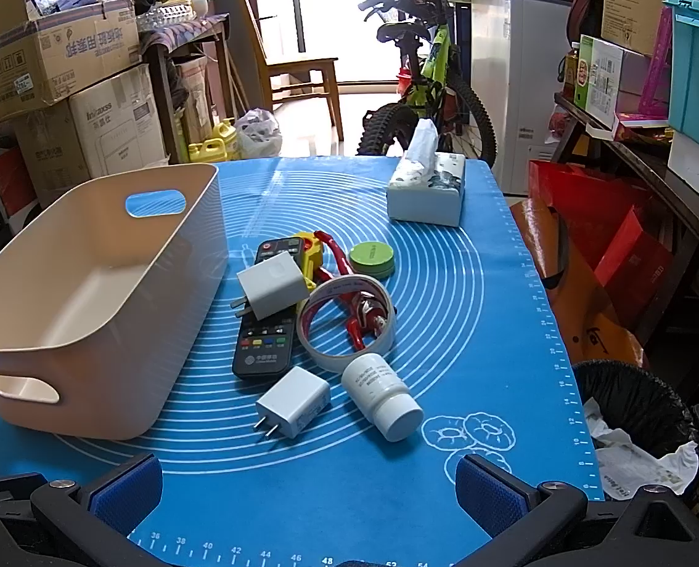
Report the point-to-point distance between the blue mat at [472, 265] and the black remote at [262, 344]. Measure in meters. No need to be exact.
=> 0.25 m
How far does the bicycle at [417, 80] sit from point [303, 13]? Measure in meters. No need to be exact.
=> 2.33 m
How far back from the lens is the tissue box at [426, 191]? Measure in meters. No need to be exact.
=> 0.55 m
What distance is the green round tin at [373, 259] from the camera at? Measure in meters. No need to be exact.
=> 0.48 m
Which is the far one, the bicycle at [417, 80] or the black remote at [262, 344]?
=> The bicycle
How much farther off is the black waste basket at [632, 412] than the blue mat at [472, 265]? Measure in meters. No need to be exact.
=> 0.11 m
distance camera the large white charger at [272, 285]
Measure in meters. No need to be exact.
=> 0.38 m
